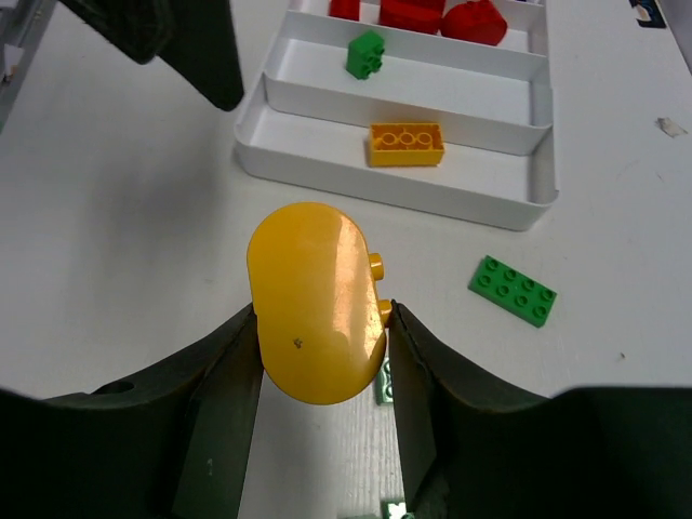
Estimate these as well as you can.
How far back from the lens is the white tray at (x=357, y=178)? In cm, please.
The range from the camera to the white tray at (x=357, y=178) is 34.7cm.
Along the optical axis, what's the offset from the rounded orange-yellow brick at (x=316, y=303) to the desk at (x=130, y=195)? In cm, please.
The difference in camera distance, the desk at (x=130, y=195) minus the rounded orange-yellow brick at (x=316, y=303), is 23.1cm.
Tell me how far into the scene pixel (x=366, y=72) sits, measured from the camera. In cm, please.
Pixel (x=366, y=72) appears at a camera distance of 41.6cm.
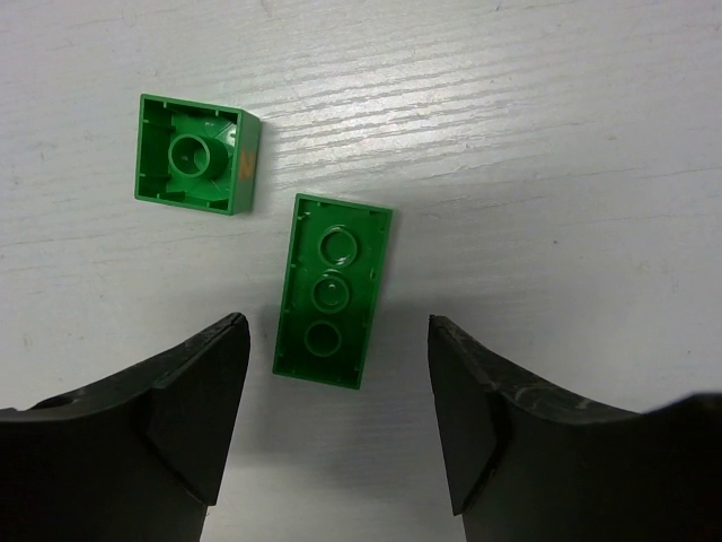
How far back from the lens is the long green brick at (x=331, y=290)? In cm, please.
The range from the camera to the long green brick at (x=331, y=290) is 15.4cm.
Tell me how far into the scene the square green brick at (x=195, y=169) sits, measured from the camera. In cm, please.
The square green brick at (x=195, y=169) appears at a camera distance of 14.1cm.
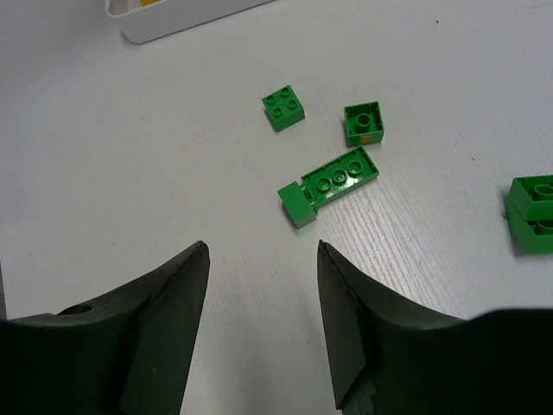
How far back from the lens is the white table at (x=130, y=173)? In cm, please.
The range from the camera to the white table at (x=130, y=173) is 36.6cm.
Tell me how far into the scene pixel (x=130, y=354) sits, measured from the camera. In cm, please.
Pixel (x=130, y=354) appears at a camera distance of 7.1cm.
